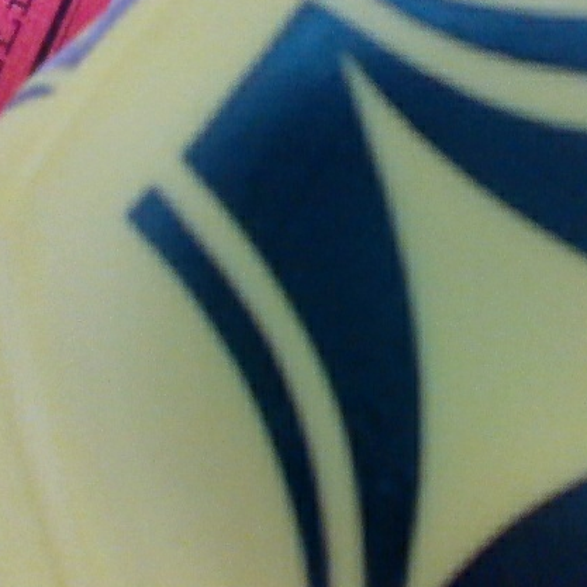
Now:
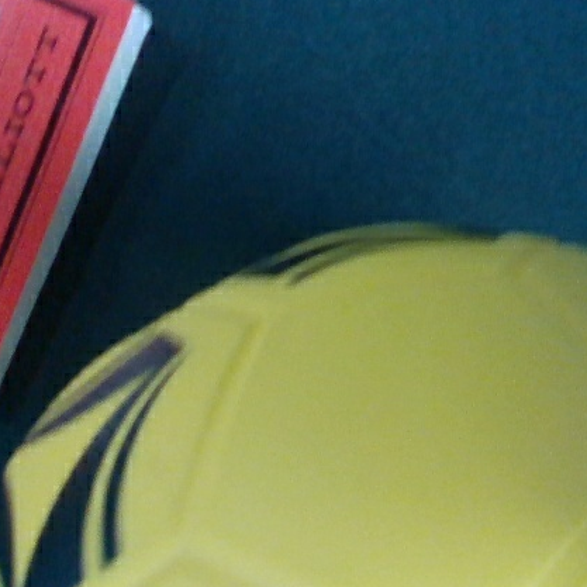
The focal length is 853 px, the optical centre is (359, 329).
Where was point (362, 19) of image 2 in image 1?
out of view
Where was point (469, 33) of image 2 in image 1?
out of view
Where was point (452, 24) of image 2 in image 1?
out of view
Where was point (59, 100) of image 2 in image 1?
out of view
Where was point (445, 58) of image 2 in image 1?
out of view
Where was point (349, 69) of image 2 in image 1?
out of view
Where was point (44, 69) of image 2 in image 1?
out of view
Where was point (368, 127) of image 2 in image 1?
out of view
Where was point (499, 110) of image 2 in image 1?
out of view
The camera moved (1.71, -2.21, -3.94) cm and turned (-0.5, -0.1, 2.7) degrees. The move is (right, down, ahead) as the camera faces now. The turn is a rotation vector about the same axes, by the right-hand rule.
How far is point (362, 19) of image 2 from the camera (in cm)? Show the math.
Same point in image 1: out of view, so can't triangulate
Depth by eye: about 21.9 cm
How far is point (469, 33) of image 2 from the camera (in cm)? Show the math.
Same point in image 1: out of view, so can't triangulate
Depth by eye: about 21.8 cm
